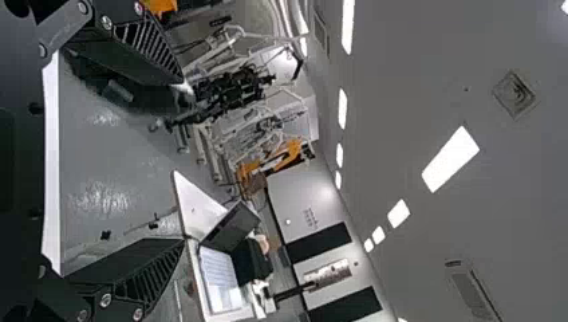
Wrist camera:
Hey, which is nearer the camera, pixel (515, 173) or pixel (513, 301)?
pixel (515, 173)
